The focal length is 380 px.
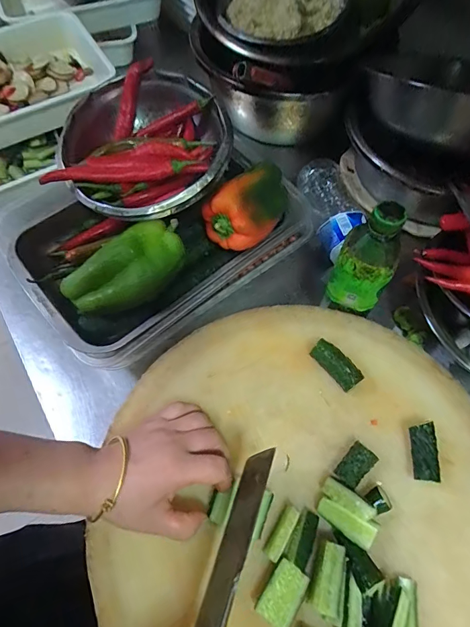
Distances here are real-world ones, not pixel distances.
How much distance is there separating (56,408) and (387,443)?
15.43 inches

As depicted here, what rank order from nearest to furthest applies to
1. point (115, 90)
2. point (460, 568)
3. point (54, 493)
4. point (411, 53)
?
point (54, 493), point (460, 568), point (115, 90), point (411, 53)

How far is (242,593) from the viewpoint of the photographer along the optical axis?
0.35 m

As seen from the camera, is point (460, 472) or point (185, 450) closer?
point (185, 450)

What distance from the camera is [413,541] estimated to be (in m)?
0.36

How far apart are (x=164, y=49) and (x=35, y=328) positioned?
678 mm

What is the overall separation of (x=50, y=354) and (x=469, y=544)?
1.672ft

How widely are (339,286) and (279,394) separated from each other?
13.7 cm

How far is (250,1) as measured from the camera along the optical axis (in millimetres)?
587

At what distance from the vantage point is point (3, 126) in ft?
1.83

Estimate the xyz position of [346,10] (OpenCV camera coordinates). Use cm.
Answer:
(16.2, -44.1, 55.9)

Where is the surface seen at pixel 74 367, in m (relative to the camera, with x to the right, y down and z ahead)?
(-0.208, 0.070, 0.500)

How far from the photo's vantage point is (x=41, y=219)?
1.578ft

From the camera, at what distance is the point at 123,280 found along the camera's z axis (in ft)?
1.34

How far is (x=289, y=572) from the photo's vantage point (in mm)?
345

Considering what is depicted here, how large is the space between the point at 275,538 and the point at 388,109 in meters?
0.52

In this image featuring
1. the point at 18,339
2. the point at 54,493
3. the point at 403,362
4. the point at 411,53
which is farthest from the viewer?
the point at 411,53

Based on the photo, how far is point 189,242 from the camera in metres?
0.52

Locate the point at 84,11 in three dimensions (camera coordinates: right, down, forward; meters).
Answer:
(-0.284, -0.568, 0.723)

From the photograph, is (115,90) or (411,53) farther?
(411,53)

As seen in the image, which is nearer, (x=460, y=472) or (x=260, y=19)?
(x=460, y=472)

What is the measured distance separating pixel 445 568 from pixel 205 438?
24.9 cm

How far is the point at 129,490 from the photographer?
32.5 cm
